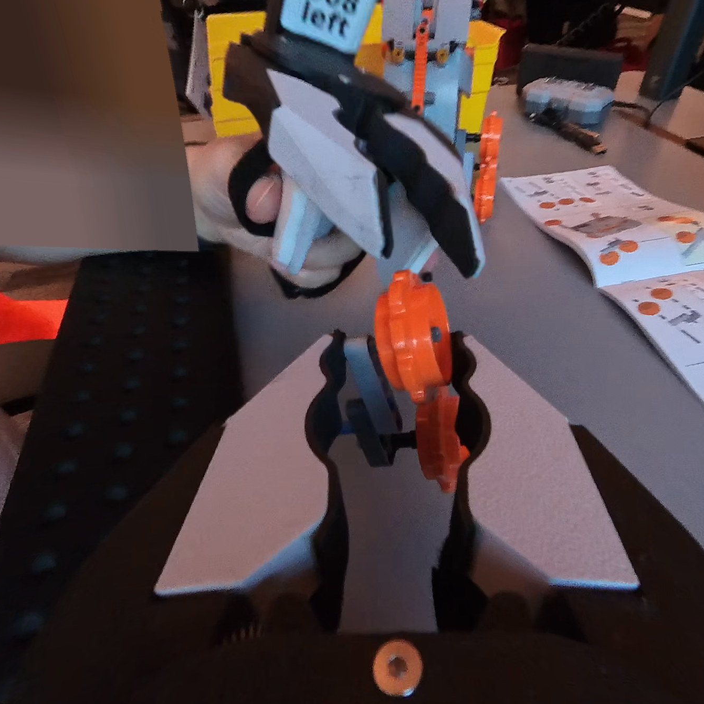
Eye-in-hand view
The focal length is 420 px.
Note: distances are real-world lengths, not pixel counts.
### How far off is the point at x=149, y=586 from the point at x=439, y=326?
0.088 m

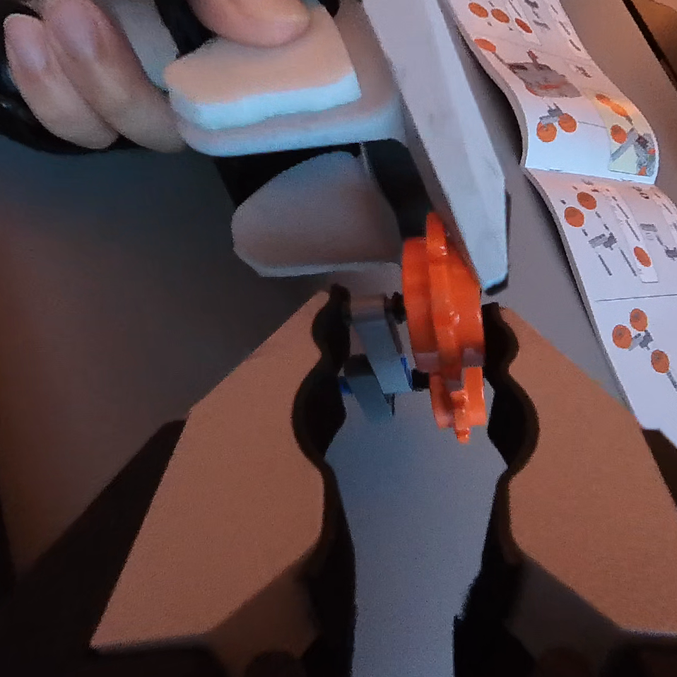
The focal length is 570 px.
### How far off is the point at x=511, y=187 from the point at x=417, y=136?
0.194 m

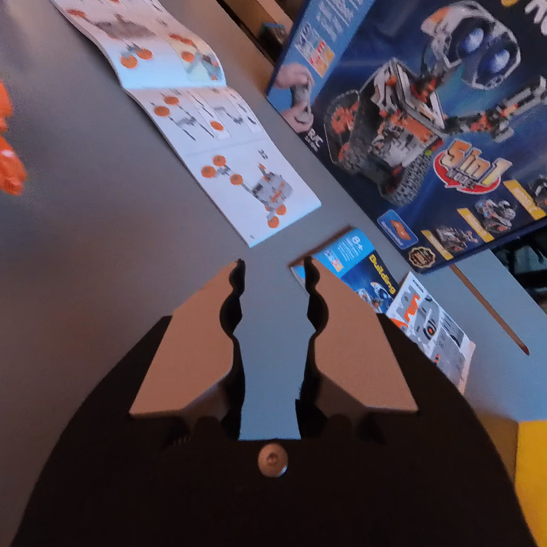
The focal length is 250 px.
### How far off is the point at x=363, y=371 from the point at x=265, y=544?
0.045 m

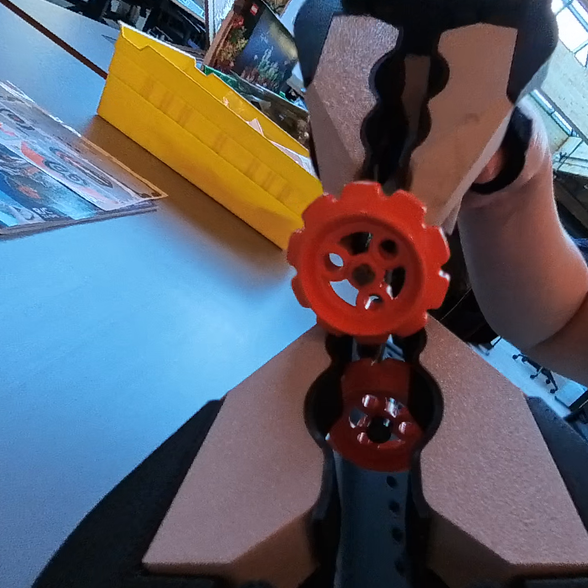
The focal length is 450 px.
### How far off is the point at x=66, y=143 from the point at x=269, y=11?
0.869 m

